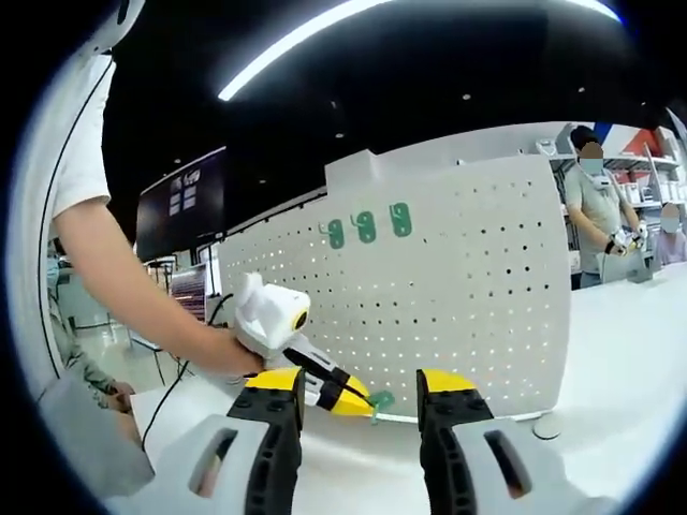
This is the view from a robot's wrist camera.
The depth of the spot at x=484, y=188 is 24 cm.
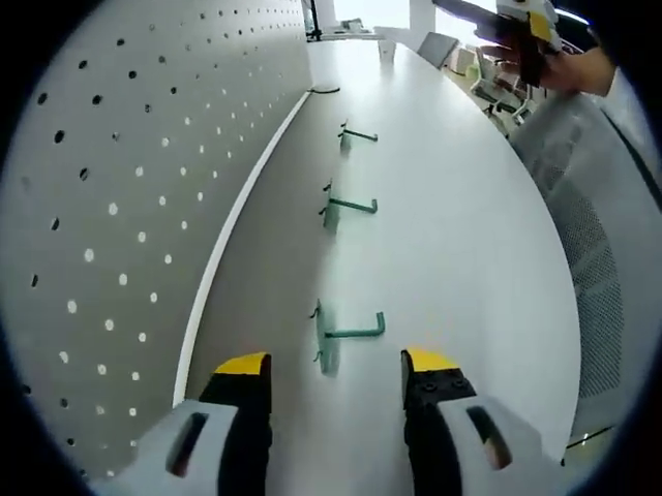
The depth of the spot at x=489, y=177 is 19 cm.
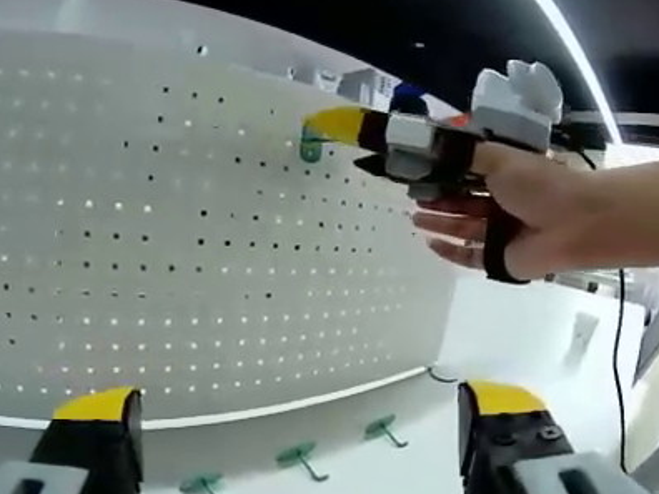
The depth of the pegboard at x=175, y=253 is 29 cm.
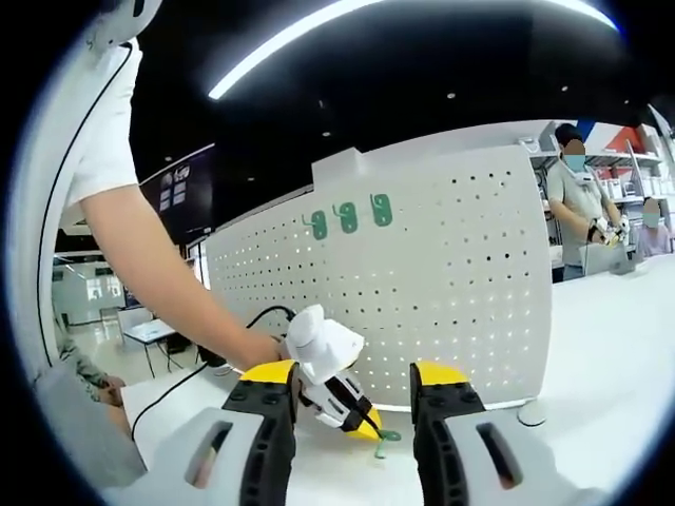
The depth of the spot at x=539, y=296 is 21 cm.
